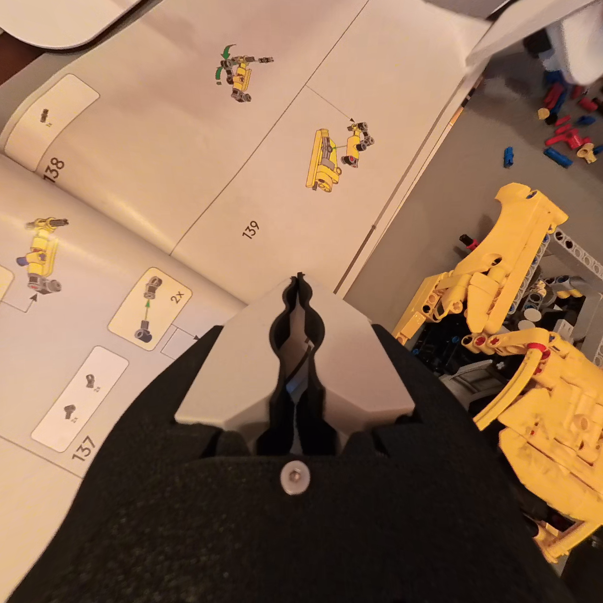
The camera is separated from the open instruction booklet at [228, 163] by 15.1 cm.
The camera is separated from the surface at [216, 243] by 14.5 cm.
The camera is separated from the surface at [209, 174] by 14.8 cm.
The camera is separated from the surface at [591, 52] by 15.0 cm.
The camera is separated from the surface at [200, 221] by 14.4 cm.
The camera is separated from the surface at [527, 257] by 13.5 cm.
